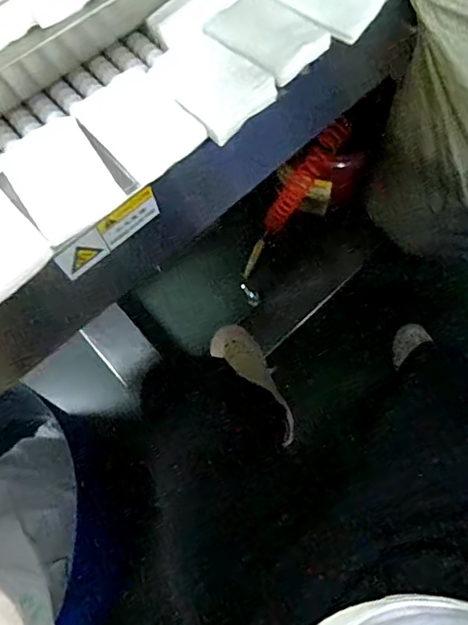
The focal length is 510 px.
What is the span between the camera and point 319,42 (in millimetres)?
453

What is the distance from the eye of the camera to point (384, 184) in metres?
1.08

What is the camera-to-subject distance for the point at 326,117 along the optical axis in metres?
1.08

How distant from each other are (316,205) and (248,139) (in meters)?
0.23

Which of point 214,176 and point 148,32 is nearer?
point 148,32

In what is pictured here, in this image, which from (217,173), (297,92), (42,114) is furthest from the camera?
(217,173)

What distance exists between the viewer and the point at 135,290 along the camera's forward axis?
1186mm

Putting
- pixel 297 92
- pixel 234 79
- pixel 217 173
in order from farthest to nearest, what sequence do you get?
pixel 217 173 → pixel 297 92 → pixel 234 79

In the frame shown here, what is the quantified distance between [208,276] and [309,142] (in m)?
0.41

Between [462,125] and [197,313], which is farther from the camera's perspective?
[197,313]

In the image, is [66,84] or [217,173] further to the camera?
[217,173]

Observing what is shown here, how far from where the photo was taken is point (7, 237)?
0.41 m

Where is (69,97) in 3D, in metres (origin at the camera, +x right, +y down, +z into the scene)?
(-0.182, -0.238, 0.544)

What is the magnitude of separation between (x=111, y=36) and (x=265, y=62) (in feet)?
0.80

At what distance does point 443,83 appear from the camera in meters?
0.59

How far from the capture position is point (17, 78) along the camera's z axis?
555mm

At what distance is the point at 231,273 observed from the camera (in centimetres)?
130.7

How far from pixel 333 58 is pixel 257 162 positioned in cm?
29.0

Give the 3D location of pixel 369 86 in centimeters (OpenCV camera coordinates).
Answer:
(27.3, -45.5, 99.3)

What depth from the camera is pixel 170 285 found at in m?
1.24

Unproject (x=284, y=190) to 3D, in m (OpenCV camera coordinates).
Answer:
(0.125, -0.303, 1.237)

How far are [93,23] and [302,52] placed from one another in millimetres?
272

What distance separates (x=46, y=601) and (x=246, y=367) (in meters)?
0.54
